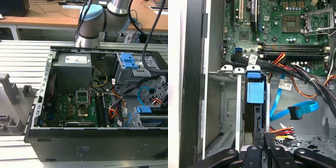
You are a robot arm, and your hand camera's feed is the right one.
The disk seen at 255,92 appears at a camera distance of 0.176 metres.
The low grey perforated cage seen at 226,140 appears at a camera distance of 0.253 metres.
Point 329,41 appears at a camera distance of 0.326 metres.
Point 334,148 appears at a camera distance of 0.268 metres.
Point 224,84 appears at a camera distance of 0.331 metres.
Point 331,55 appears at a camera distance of 0.322 metres.
